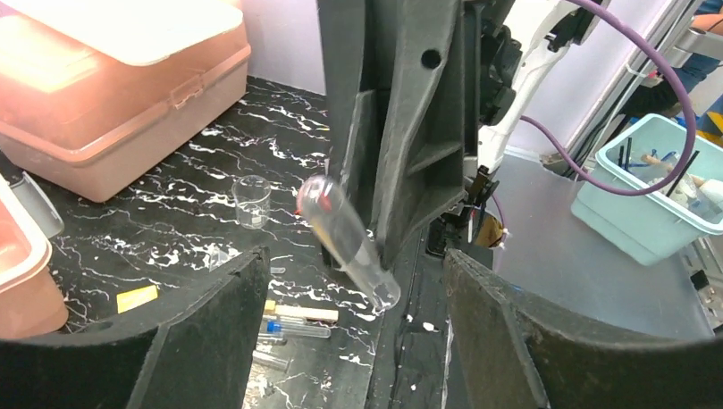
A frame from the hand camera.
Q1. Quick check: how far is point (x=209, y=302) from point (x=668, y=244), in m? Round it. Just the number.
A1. 0.80

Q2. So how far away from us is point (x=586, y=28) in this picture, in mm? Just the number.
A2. 433

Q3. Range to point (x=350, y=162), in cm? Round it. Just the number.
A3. 14

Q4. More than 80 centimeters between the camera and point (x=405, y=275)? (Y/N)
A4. N

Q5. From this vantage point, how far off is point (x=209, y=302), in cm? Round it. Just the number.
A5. 9

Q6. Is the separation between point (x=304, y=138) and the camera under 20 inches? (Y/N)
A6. N

